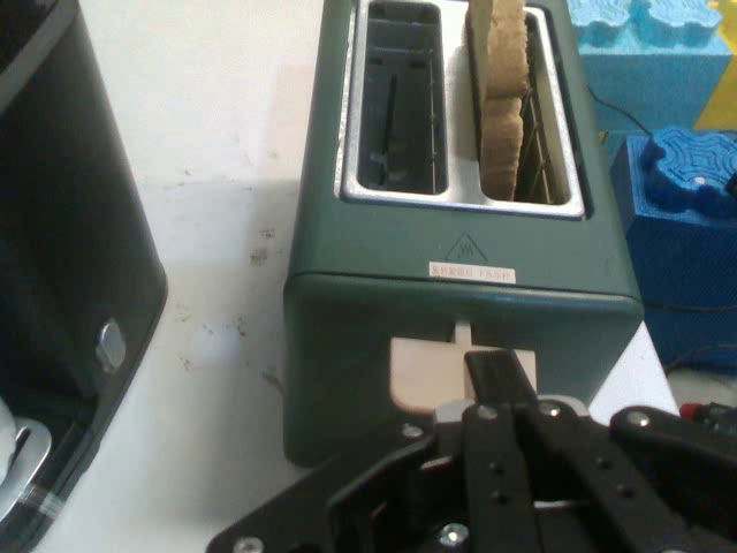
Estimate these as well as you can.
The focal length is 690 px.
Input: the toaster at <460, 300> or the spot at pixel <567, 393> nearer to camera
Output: toaster at <460, 300>
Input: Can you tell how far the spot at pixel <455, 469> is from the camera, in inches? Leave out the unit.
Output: 5.4
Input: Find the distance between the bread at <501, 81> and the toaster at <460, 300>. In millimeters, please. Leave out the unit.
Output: 84
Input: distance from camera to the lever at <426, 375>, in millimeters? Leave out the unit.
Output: 231
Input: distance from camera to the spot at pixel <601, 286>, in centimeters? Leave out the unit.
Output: 24.2
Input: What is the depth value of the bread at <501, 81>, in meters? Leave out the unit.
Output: 0.257
